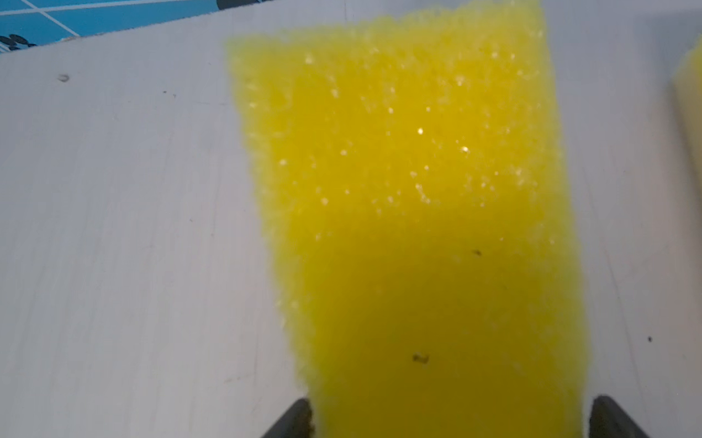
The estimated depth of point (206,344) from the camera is 15.0 cm.
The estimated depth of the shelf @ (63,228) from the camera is 18.9 cm.
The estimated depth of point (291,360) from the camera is 13.7 cm.
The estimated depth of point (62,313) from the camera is 17.5 cm.
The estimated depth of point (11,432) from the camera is 16.5 cm.
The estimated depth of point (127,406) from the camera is 15.3 cm.
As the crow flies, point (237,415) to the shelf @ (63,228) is 10.9 cm.
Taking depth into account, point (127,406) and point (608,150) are 18.8 cm apart.
